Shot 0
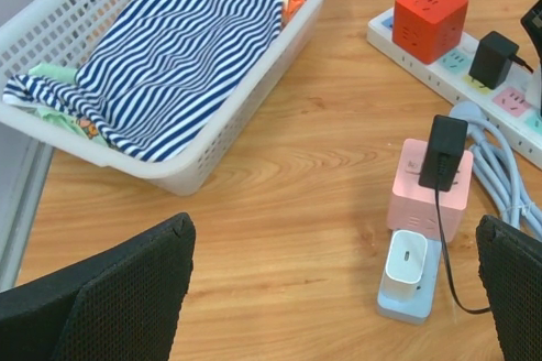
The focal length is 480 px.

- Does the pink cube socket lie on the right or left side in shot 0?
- right
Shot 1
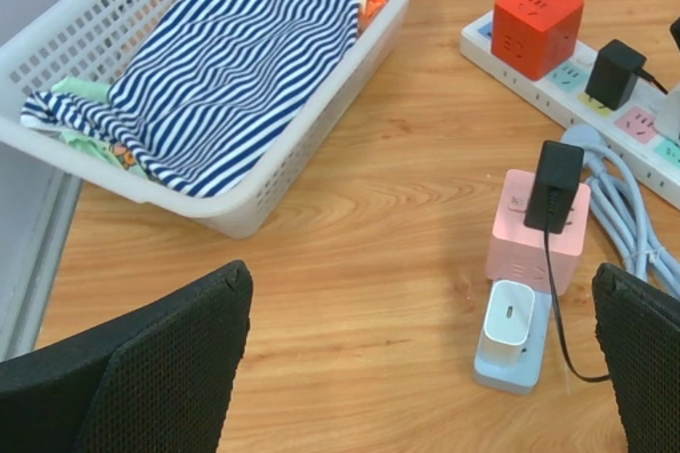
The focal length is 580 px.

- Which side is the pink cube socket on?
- right
